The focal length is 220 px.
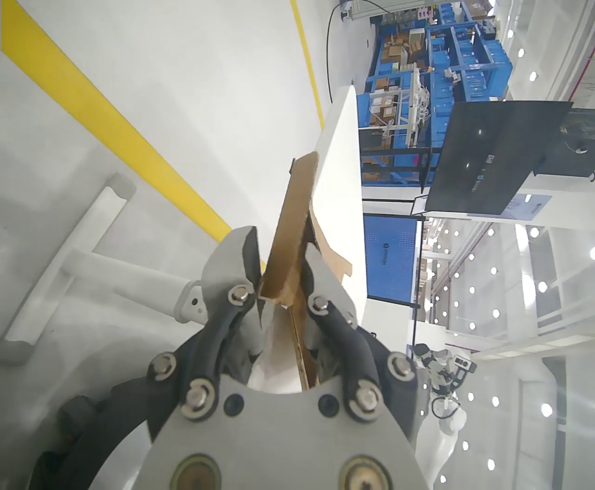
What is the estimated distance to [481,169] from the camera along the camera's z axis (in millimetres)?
2070

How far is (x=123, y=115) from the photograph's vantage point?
0.580 m

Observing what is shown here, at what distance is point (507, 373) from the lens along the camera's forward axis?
13.606 ft

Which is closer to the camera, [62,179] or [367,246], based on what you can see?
[62,179]

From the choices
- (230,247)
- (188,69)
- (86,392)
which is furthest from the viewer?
(188,69)

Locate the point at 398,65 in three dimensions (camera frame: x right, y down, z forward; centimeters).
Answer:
(200.3, -323.6, 370.2)

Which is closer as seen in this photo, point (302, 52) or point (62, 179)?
point (62, 179)

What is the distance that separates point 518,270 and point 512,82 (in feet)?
11.206

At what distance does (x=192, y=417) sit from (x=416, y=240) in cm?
427.4

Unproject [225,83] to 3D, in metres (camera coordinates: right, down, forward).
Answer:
(-0.248, -0.693, 0.900)

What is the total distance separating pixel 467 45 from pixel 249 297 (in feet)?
19.073

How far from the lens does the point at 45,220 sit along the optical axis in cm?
46.1

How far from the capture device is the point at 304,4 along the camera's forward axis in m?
1.429

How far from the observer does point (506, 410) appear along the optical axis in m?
3.861

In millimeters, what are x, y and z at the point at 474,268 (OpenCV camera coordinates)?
(4501, 469, 5066)

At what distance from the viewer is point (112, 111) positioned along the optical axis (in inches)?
21.81

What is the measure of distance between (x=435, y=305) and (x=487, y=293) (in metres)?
1.080

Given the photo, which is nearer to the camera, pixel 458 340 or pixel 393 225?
pixel 393 225

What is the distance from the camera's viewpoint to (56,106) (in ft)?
1.464

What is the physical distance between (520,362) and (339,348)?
6343 millimetres

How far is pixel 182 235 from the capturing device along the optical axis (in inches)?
31.70

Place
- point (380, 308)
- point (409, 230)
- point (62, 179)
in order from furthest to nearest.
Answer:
point (409, 230) > point (380, 308) > point (62, 179)

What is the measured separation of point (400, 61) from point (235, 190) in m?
4.668
